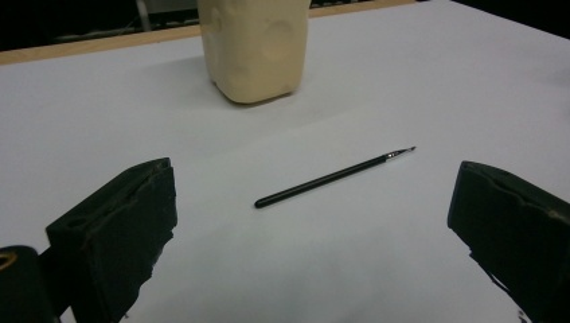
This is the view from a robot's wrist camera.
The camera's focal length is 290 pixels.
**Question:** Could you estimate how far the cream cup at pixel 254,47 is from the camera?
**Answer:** approximately 9.5 inches

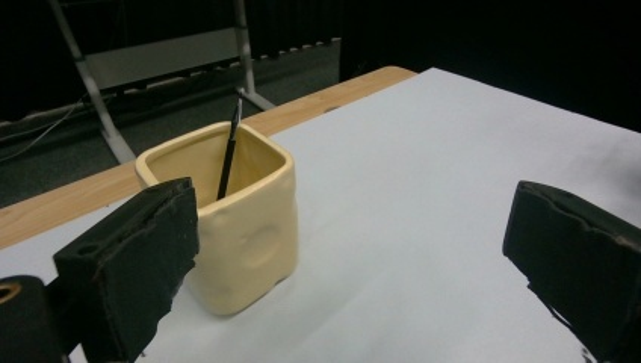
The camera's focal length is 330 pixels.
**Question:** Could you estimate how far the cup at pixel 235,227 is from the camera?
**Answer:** approximately 7.5 inches

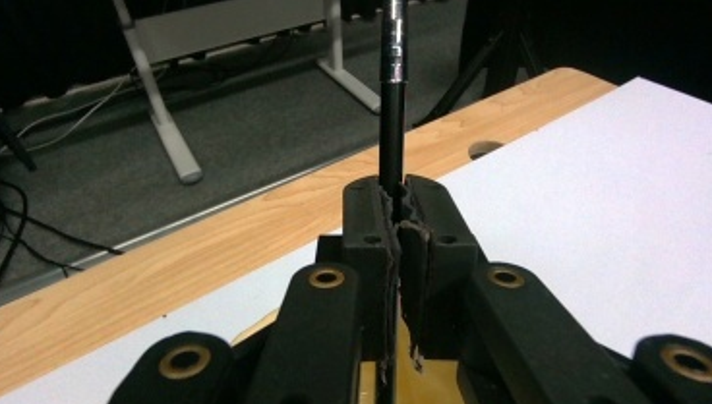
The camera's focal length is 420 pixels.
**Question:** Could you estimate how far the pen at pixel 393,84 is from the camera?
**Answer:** approximately 4.1 inches

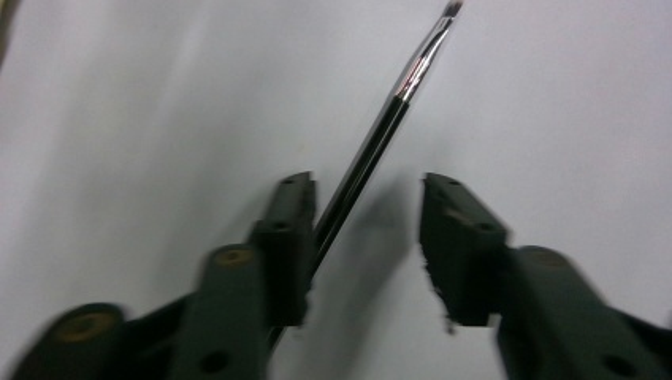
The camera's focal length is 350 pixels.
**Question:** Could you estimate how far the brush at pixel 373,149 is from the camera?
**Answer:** approximately 4.5 inches

